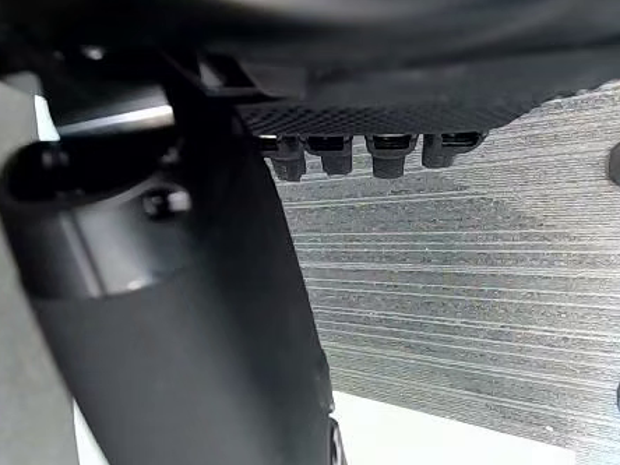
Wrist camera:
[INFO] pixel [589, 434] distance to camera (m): 0.540
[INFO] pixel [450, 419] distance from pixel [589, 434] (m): 0.195
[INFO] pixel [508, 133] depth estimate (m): 0.567
